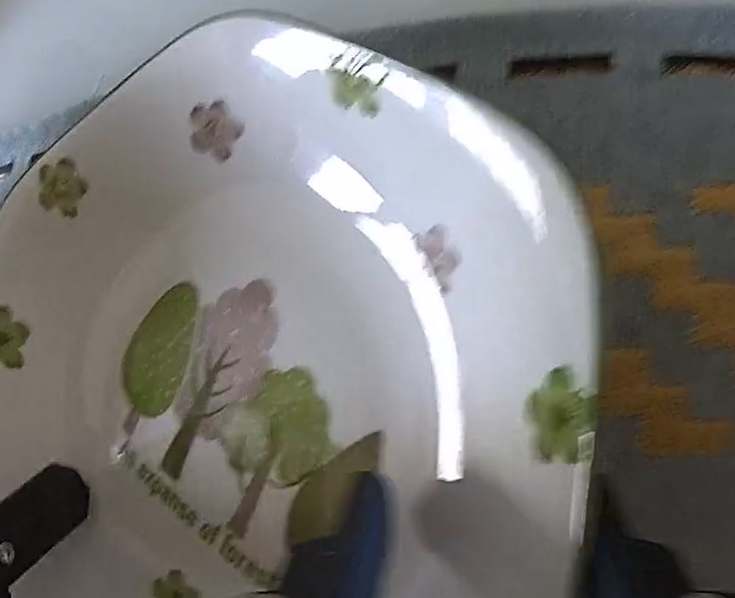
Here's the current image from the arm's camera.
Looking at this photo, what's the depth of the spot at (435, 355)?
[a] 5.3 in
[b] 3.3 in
a
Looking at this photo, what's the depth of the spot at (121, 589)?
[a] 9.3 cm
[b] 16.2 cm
b
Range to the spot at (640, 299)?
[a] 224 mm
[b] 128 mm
b
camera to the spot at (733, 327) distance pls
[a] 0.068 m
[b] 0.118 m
b
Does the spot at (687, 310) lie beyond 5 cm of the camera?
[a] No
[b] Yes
b
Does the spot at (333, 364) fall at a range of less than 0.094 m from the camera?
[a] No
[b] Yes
a
